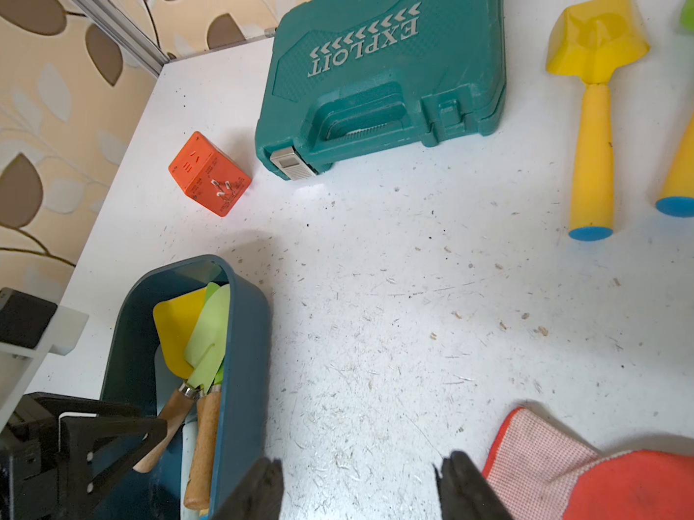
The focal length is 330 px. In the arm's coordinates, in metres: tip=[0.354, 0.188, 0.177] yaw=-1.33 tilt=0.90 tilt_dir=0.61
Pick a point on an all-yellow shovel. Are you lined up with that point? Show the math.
All-yellow shovel: pixel (596, 41)
Where the gripper would land if it went straight down: (452, 443)
Error right in the picture ~ 0.135 m
Error up in the picture ~ 0.259 m
Picture right, in the arm's axes = (cos(yaw), sin(yaw)) = (cos(-1.33), sin(-1.33)) = (0.238, -0.971)
Picture up, in the arm's axes = (-sin(yaw), cos(yaw)) = (0.971, 0.238)
Move = error right * picture right + error up * picture up = 0.135 * (0.238, -0.971) + 0.259 * (0.971, 0.238) = (0.284, -0.069) m
Goal = tip + move = (0.354, 0.188) + (0.284, -0.069) = (0.638, 0.119) m
Distance to move = sqrt(0.284**2 + (-0.069)**2) = 0.292 m
Lined up (within 0.02 m)? 0.292 >= 0.02, so no
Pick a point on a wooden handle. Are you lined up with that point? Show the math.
Wooden handle: pixel (209, 403)
Where the gripper would land if it went straight down: (452, 443)
Error right in the picture ~ -0.209 m
Error up in the picture ~ 0.027 m
Picture right, in the arm's axes = (cos(yaw), sin(yaw)) = (cos(-1.33), sin(-1.33)) = (0.238, -0.971)
Picture up, in the arm's axes = (-sin(yaw), cos(yaw)) = (0.971, 0.238)
Move = error right * picture right + error up * picture up = -0.209 * (0.238, -0.971) + 0.027 * (0.971, 0.238) = (-0.024, 0.209) m
Goal = tip + move = (0.354, 0.188) + (-0.024, 0.209) = (0.330, 0.397) m
Distance to move = sqrt((-0.024)**2 + 0.209**2) = 0.210 m
Lined up (within 0.02 m)? 0.210 >= 0.02, so no
